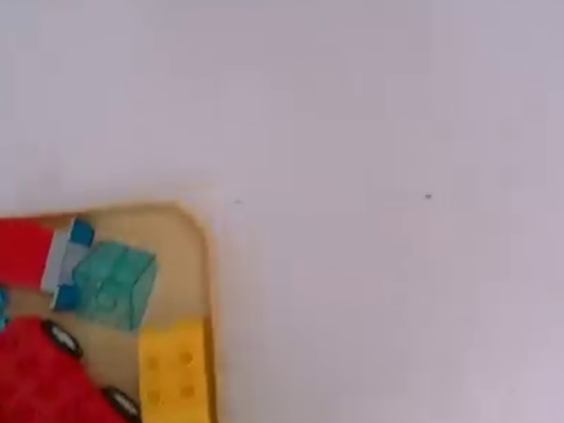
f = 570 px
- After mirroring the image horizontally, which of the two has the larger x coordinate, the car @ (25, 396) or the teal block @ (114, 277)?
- the car
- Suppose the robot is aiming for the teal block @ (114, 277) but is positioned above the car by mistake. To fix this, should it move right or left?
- right
